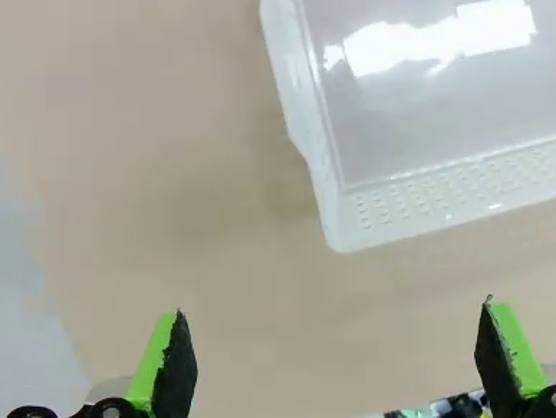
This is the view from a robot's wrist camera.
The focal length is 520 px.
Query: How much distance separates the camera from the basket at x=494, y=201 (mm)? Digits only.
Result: 285
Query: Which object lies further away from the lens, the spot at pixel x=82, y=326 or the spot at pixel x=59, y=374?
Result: spot at pixel x=59, y=374
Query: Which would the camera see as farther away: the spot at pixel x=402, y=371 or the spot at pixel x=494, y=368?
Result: spot at pixel x=402, y=371
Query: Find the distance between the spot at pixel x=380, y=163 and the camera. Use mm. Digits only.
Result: 352
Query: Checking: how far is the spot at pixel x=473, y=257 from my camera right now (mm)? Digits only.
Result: 369
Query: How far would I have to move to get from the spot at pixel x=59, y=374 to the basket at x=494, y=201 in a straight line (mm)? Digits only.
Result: 1394
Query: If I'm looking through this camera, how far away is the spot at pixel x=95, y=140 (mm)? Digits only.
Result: 360
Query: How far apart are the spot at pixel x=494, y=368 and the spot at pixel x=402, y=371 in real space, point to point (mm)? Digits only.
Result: 304
